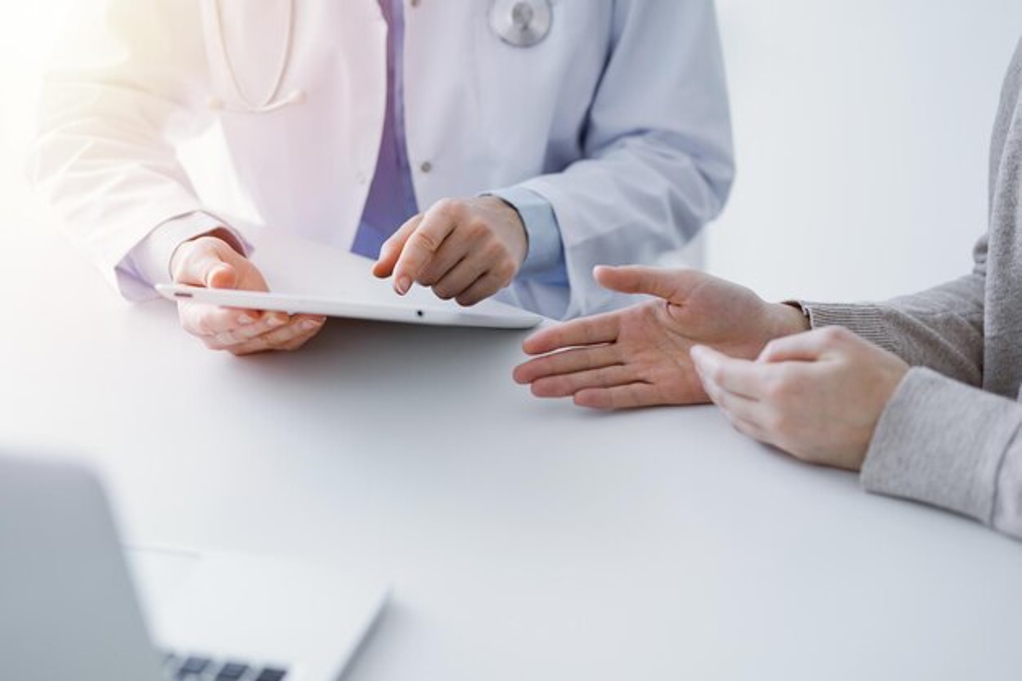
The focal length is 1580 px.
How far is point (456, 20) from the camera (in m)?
1.213
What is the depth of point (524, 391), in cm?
95.2
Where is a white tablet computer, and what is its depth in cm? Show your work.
Position in the image: (363, 307)
Opposite edges: (157, 288), (539, 320)
Apparent span = √((539 − 157)² + (320 − 288)²) = 383 px
Actual span ≈ 22.1 cm
Depth = focal length × actual span / apparent span = 1580 × 22.1 / 383 = 91.2 cm
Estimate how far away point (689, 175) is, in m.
1.265
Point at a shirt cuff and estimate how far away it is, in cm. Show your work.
Position in the image: (170, 240)
Opposite edges: (128, 267), (224, 222)
Apparent span = √((224 − 128)² + (267 − 222)²) = 106 px
Actual span ≈ 7.3 cm
Depth = focal length × actual span / apparent span = 1580 × 7.3 / 106 = 108.8 cm
